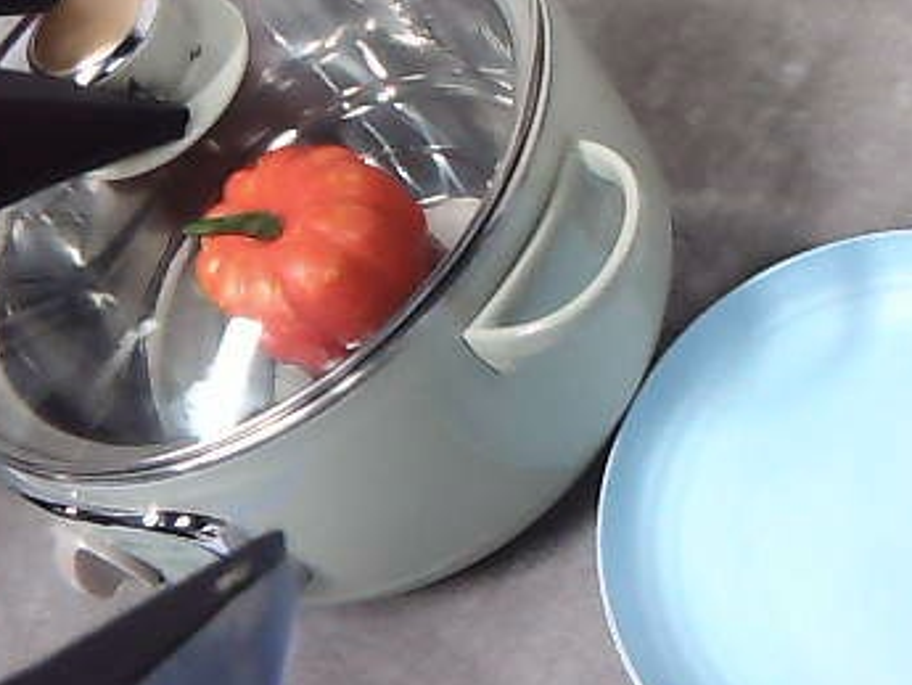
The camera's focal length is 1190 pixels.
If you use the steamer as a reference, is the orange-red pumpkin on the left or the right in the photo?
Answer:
left
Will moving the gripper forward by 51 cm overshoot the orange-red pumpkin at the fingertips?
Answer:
yes
